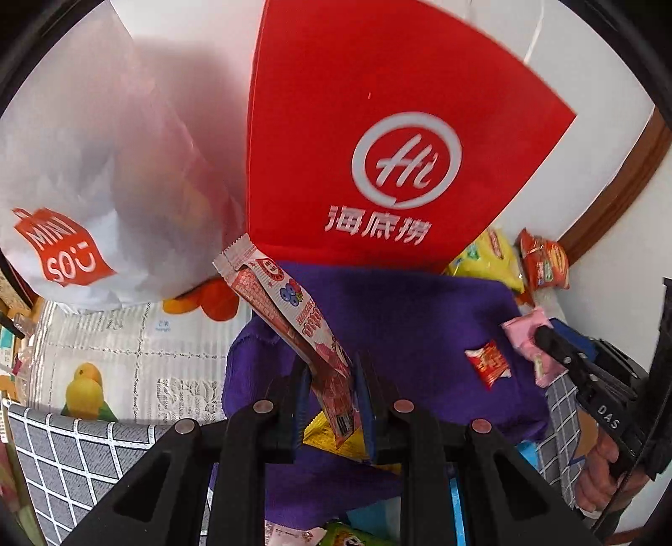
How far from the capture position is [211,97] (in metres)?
0.17

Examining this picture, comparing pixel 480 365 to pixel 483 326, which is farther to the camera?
pixel 483 326

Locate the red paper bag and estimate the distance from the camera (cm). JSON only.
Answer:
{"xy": [378, 139], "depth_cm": 14.5}

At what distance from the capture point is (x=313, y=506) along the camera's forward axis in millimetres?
130

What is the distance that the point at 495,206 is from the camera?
0.639 ft

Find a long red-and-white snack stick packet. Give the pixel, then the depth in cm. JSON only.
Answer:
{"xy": [290, 318], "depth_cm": 9.7}

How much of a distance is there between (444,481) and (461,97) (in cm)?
18.8

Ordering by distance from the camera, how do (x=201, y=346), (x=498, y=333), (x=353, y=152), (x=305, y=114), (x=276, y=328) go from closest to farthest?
(x=276, y=328) → (x=305, y=114) → (x=353, y=152) → (x=201, y=346) → (x=498, y=333)

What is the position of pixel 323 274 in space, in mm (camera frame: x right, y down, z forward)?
(-8, -17, 250)

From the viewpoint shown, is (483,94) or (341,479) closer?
(483,94)

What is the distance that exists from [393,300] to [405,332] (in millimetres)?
37

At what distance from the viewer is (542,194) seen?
325 mm

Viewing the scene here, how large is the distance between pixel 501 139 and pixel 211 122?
0.839 ft

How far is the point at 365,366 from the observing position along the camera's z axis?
0.10 metres

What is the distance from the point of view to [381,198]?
19.1cm

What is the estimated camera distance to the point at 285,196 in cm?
18.1

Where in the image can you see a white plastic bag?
[84, 167]

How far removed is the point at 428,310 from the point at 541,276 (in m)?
0.31

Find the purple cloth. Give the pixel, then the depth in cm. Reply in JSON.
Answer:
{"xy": [412, 318], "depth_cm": 27.5}

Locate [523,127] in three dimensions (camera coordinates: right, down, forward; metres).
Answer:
(0.141, -0.121, 0.120)

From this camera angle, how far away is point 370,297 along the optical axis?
27.3 centimetres
